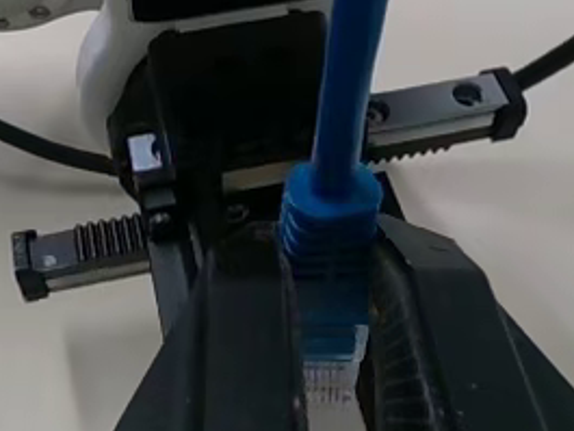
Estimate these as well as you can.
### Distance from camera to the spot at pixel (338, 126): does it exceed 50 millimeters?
yes

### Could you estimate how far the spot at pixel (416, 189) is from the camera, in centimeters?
around 24.2 centimeters

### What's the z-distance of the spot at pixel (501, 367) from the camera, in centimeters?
around 7.1 centimeters

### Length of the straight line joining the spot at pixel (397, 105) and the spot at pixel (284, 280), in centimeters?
around 8.8 centimeters

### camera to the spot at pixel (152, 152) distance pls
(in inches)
around 6.2 inches

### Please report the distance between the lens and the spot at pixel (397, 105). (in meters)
around 0.160 meters

